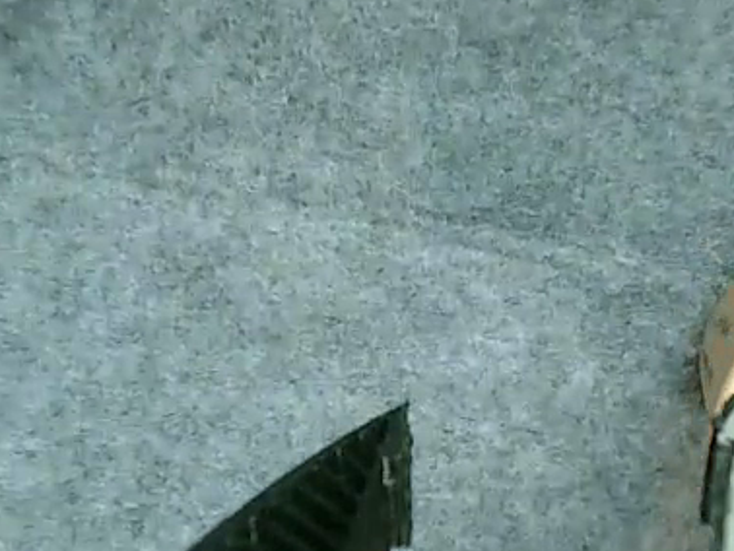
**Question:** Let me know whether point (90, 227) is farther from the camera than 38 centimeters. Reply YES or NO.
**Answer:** NO

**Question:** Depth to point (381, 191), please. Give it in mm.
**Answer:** 214

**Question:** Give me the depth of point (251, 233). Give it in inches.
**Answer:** 8.7

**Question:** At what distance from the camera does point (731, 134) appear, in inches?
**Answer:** 7.7

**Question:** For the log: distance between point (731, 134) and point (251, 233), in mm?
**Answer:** 117

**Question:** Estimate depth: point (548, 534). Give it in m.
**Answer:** 0.223

